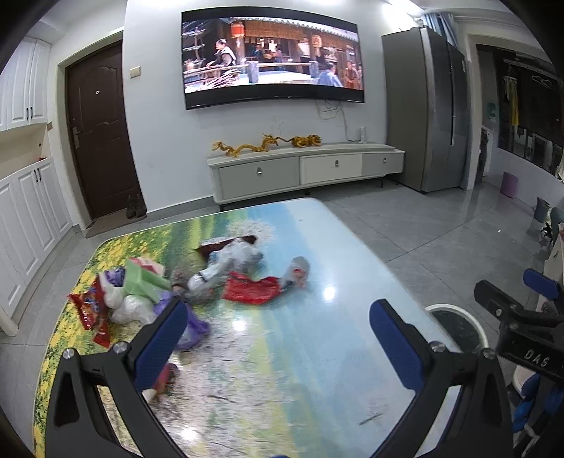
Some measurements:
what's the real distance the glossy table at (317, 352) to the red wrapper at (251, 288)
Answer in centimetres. roughly 11.2 cm
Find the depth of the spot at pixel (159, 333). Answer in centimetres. Its depth is about 7.4 cm.
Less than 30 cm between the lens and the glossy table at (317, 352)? Yes.
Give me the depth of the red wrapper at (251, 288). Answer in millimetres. Roughly 264 mm.
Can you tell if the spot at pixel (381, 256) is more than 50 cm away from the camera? Yes.
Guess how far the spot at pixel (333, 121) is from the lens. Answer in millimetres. It's roughly 1719 mm from the lens.
